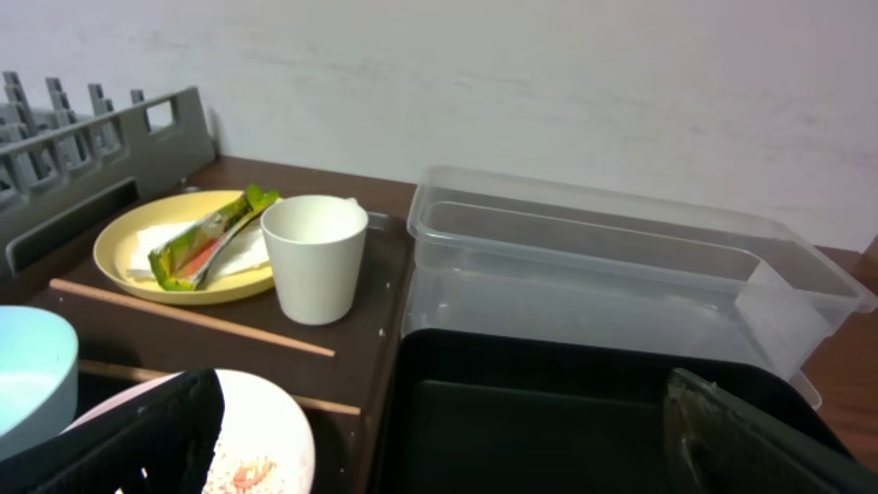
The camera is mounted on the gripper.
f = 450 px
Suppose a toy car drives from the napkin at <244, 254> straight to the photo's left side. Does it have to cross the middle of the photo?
no
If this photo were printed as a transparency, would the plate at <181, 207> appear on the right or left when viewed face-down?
right
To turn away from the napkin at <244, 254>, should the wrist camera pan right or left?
right
